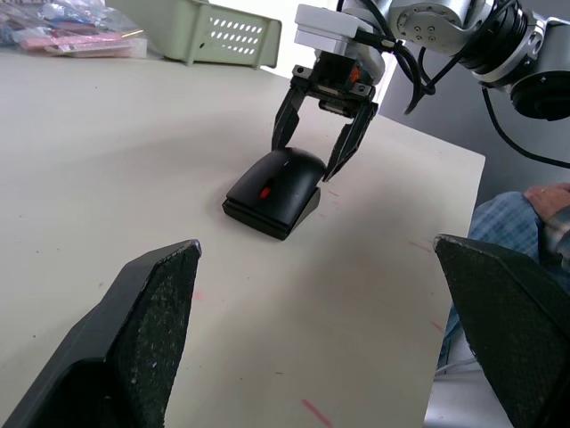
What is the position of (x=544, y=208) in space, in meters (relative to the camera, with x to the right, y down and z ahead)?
(0.612, -0.023, 0.832)

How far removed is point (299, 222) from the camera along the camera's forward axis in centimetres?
27.5

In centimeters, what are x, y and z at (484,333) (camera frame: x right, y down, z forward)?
(4.5, 2.6, 7.9)

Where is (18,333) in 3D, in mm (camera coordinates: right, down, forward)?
(-109, 47, 141)

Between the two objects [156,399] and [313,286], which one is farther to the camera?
[313,286]

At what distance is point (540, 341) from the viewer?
0.063m

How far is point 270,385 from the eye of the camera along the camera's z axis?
15.3 cm

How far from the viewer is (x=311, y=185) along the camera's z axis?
0.293 m

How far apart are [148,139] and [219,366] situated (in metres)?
0.254

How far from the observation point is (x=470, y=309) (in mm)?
86

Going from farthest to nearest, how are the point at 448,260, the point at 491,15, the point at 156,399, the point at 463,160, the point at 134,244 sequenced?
the point at 463,160 > the point at 491,15 > the point at 134,244 > the point at 448,260 > the point at 156,399

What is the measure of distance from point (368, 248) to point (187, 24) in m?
0.554

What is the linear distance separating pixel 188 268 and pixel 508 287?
7.4 centimetres

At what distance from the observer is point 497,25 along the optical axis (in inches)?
11.97

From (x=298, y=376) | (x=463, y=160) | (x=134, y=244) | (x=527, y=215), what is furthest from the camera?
(x=527, y=215)

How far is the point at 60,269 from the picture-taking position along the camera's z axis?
0.174 meters

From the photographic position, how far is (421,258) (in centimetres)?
28.9

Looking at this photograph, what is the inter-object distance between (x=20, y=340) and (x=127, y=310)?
115 mm

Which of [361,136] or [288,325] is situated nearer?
[288,325]

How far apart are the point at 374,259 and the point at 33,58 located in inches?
20.30

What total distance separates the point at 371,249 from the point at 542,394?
0.716ft

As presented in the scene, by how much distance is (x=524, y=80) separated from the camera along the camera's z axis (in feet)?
1.074

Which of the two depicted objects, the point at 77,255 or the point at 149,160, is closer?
the point at 77,255
